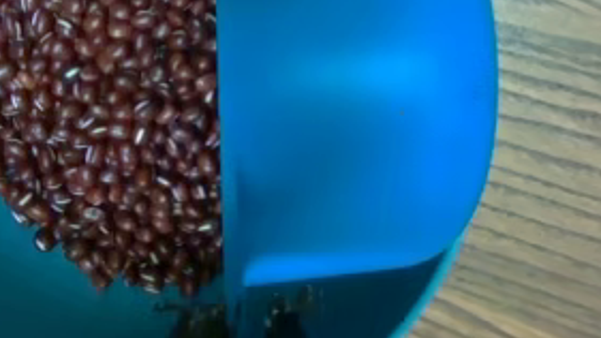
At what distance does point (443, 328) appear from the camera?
28.3 centimetres

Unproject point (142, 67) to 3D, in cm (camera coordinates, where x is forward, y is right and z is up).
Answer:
(20.3, -4.7, 3.0)

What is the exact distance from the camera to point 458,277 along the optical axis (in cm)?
27.9

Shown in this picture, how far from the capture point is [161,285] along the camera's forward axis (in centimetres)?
22.4

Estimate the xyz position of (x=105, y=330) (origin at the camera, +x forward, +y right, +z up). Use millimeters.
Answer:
(212, -59, -48)

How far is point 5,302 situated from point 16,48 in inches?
2.98

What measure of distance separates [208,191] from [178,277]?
0.031 metres

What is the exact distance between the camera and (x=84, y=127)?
0.204 m

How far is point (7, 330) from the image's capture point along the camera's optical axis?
19.6cm

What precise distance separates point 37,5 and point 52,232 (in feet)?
0.238

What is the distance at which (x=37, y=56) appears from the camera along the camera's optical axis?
204 mm

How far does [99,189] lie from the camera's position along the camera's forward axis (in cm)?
21.1

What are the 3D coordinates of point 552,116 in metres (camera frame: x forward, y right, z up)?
(0.268, 0.095, 0.020)

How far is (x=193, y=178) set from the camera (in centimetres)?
21.1

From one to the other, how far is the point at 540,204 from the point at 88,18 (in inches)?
7.11

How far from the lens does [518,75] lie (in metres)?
0.264

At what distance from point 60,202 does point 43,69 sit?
0.138 ft
